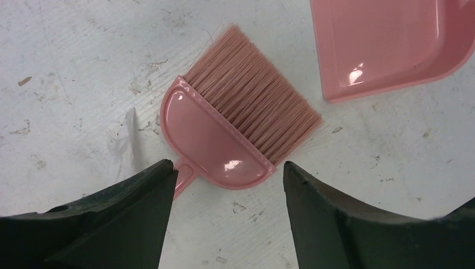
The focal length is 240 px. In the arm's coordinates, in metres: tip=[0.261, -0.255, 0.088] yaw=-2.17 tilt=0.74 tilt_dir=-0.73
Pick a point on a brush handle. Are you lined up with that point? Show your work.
Brush handle: pixel (189, 174)
Spot straight below the gripper: (221, 143)
Offset right in the picture ≈ -0.030 m
Offset up in the picture ≈ -0.028 m
Picture right, in the arm's axes = (cos(yaw), sin(yaw)) = (cos(-2.17), sin(-2.17)) = (-0.564, -0.826)
Picture up, in the arm's axes = (-sin(yaw), cos(yaw)) = (0.826, -0.564)
Move = offset right × picture right + offset up × picture up = -0.030 × (-0.564, -0.826) + (-0.028) × (0.826, -0.564) = (-0.006, 0.041) m
Target = tip + move = (0.261, -0.255) + (-0.006, 0.041) = (0.255, -0.214) m
Distance to move = √((-0.006)² + 0.041²) = 0.041 m
Lined up (within 0.02 m)? 0.041 ≥ 0.02, so no
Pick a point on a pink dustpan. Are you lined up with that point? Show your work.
Pink dustpan: pixel (395, 44)
Spot straight below the gripper: (221, 143)
Offset right in the picture ≈ 0.162 m
Offset up in the picture ≈ 0.093 m
Picture right, in the arm's axes = (cos(yaw), sin(yaw)) = (cos(-2.17), sin(-2.17)) = (-0.564, -0.826)
Picture up, in the arm's axes = (-sin(yaw), cos(yaw)) = (0.826, -0.564)
Move = offset right × picture right + offset up × picture up = 0.162 × (-0.564, -0.826) + 0.093 × (0.826, -0.564) = (-0.015, -0.186) m
Target = tip + move = (0.261, -0.255) + (-0.015, -0.186) = (0.246, -0.441) m
Distance to move = √((-0.015)² + (-0.186)²) = 0.187 m
Lined up (within 0.02 m)? 0.187 ≥ 0.02, so no
